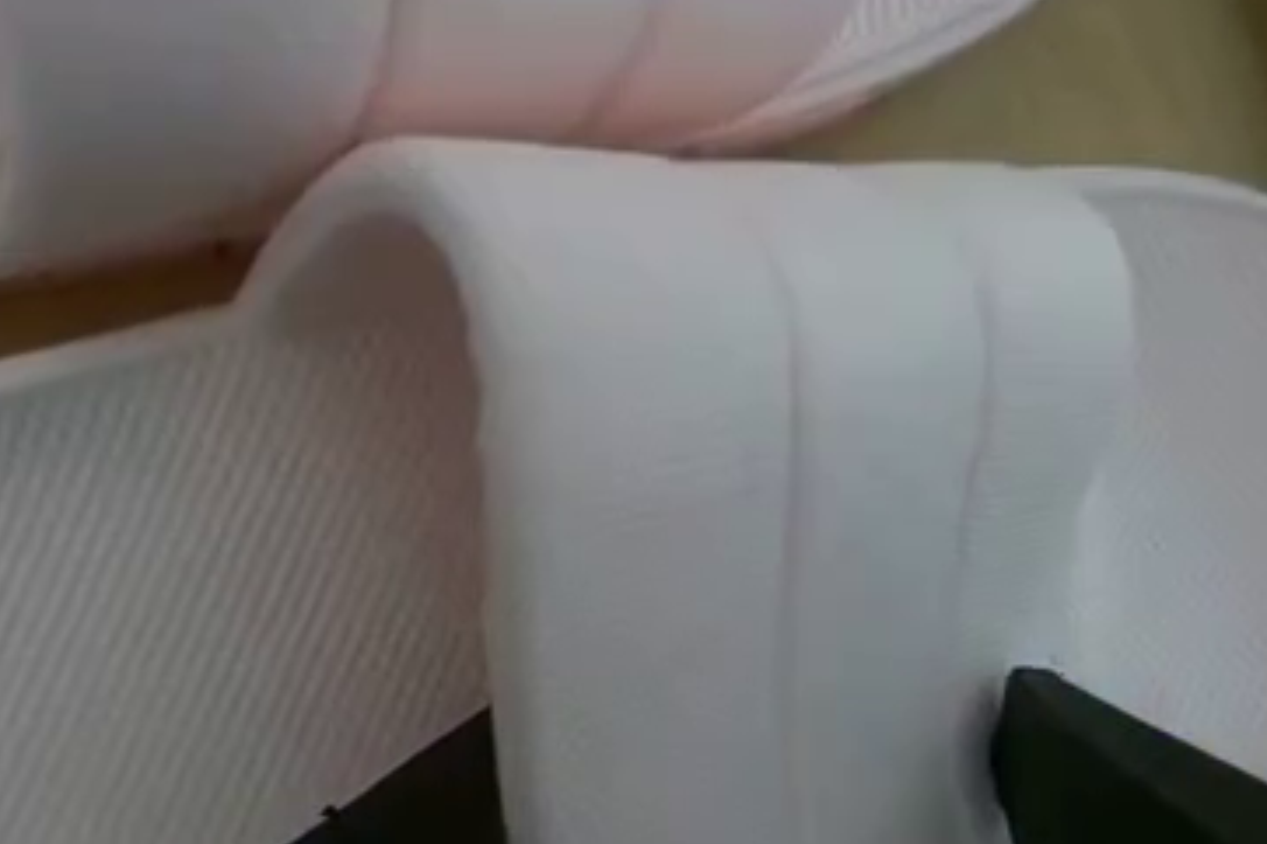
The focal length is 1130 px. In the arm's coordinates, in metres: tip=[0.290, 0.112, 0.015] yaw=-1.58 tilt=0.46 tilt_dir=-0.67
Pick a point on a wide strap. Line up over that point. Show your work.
Wide strap: pixel (775, 597)
Spot straight below the gripper: (782, 719)
Offset right in the image: about -0.009 m
Offset up in the image: about 0.013 m
Image right, in the arm's axes = (cos(yaw), sin(yaw)) = (cos(-1.58), sin(-1.58)) = (-0.009, -1.000)
Image up, in the arm's axes = (-sin(yaw), cos(yaw)) = (1.000, -0.009)
Move = offset right * image right + offset up * image up = -0.009 * (-0.009, -1.000) + 0.013 * (1.000, -0.009) = (0.013, 0.009) m
Goal = tip + move = (0.290, 0.112) + (0.013, 0.009) = (0.303, 0.121) m
Distance to move = sqrt(0.013^2 + 0.009^2) = 0.016 m
Lined up to begin with (within 0.02 m)? 0.016 < 0.02, so yes
